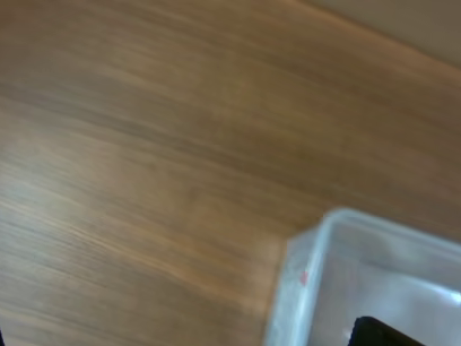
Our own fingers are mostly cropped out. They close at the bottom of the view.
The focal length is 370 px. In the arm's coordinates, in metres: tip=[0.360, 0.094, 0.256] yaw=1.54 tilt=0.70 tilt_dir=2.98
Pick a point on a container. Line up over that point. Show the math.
Container: pixel (367, 267)
Spot straight below the gripper: (146, 303)
Error right in the picture ≈ 0.237 m
Error up in the picture ≈ 0.038 m
Picture right, in the arm's axes = (cos(yaw), sin(yaw)) = (cos(1.54), sin(1.54)) = (0.031, 1.000)
Picture up, in the arm's axes = (-sin(yaw), cos(yaw)) = (-1.000, 0.031)
Move = error right × picture right + error up × picture up = 0.237 × (0.031, 1.000) + 0.038 × (-1.000, 0.031) = (-0.031, 0.238) m
Goal = tip + move = (0.360, 0.094) + (-0.031, 0.238) = (0.329, 0.332) m
Length of the move = √((-0.031)² + 0.238²) = 0.240 m
Already lined up (within 0.02 m)? 0.240 ≥ 0.02, so no
